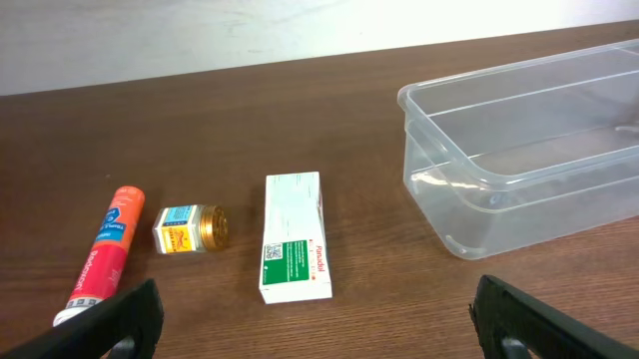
To grab the small amber jar, do I steer left or right?
=> With the gripper as reference, the small amber jar sits to the left.
Forward distance along the gripper's axis, fingertips to the small amber jar?
=> The along-axis distance from the fingertips to the small amber jar works out to 5.8 in.
